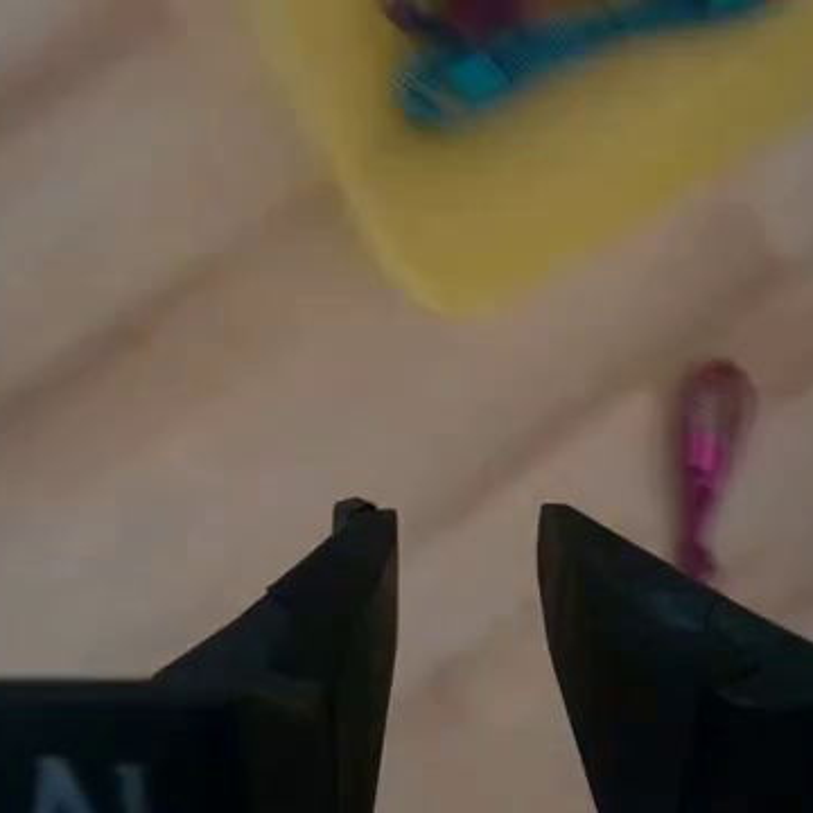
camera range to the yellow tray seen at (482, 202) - 286 millimeters
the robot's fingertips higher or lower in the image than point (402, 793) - Higher
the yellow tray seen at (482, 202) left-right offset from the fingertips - 18 millimeters right
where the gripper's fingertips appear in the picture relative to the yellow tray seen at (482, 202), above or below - Below
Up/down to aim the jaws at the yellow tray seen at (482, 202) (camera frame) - Up
